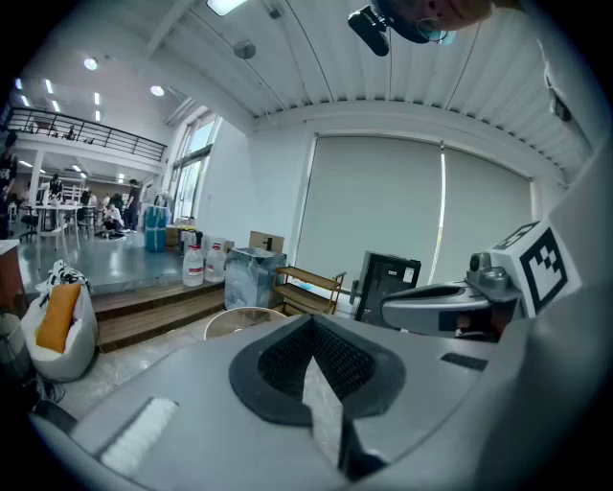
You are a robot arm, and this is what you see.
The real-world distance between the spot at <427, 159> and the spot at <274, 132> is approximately 222.1 cm.
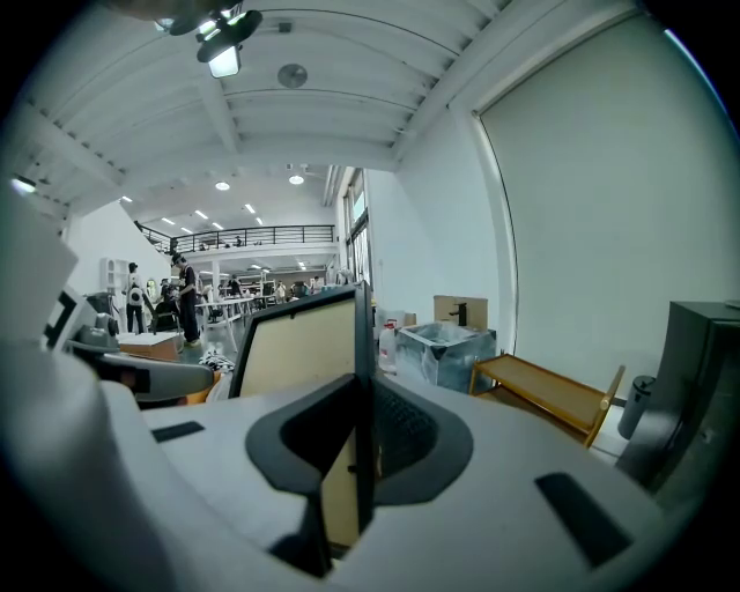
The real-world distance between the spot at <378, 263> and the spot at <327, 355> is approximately 291.6 cm.
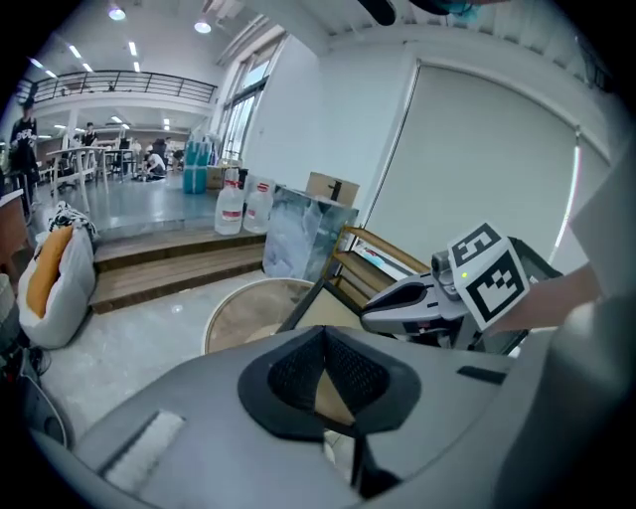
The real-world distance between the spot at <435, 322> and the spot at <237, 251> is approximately 158.3 cm.
